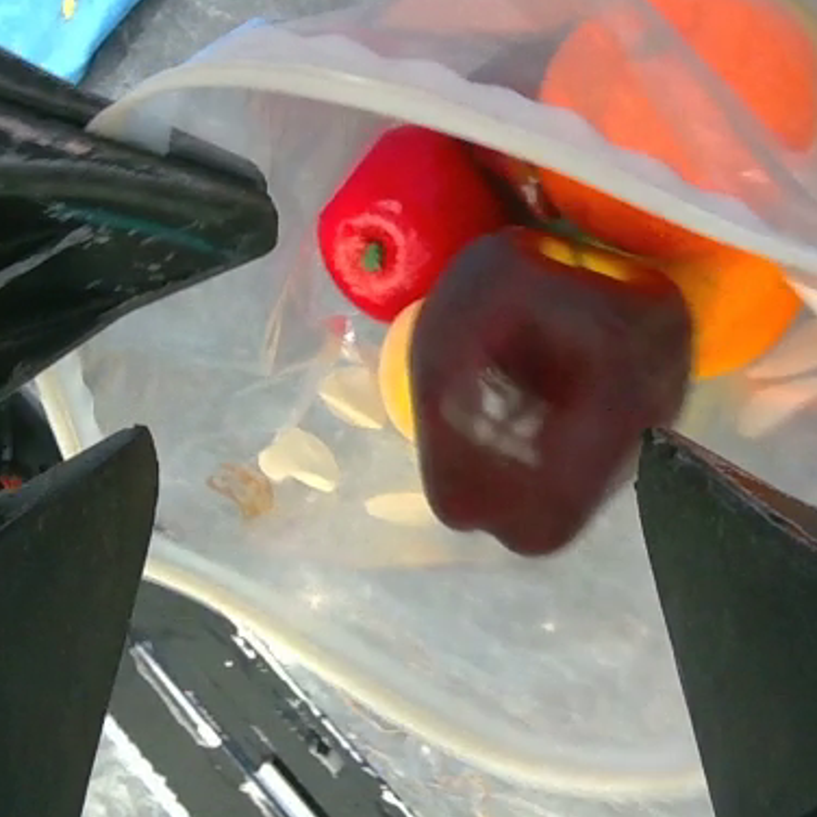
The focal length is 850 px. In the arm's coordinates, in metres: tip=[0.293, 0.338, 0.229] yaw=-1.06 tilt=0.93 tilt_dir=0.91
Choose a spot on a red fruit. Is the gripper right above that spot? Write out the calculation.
Red fruit: pixel (546, 363)
Spot straight below the gripper: (520, 399)
Offset right in the picture: about 0.006 m
Offset up in the picture: about 0.009 m
Picture right, in the arm's axes = (cos(yaw), sin(yaw)) = (cos(-1.06), sin(-1.06)) = (0.489, -0.872)
Picture up, in the arm's axes = (-sin(yaw), cos(yaw)) = (0.872, 0.489)
Move = offset right * picture right + offset up * picture up = 0.006 * (0.489, -0.872) + 0.009 * (0.872, 0.489) = (0.011, -0.001) m
New position = tip + move = (0.293, 0.338) + (0.011, -0.001) = (0.304, 0.337) m
Distance to move = sqrt(0.011^2 + (-0.001)^2) = 0.011 m
Lined up (within 0.02 m)? 0.011 < 0.02, so yes
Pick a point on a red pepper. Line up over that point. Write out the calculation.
Red pepper: pixel (416, 200)
Spot straight below the gripper: (520, 399)
Offset right in the picture: about -0.066 m
Offset up in the picture: about 0.060 m
Picture right, in the arm's axes = (cos(yaw), sin(yaw)) = (cos(-1.06), sin(-1.06)) = (0.489, -0.872)
Picture up, in the arm's axes = (-sin(yaw), cos(yaw)) = (0.872, 0.489)
Move = offset right * picture right + offset up * picture up = -0.066 * (0.489, -0.872) + 0.060 * (0.872, 0.489) = (0.020, 0.087) m
New position = tip + move = (0.293, 0.338) + (0.020, 0.087) = (0.313, 0.425) m
Distance to move = sqrt(0.020^2 + 0.087^2) = 0.089 m
Lined up before moving (within 0.02 m)? 0.089 >= 0.02, so no
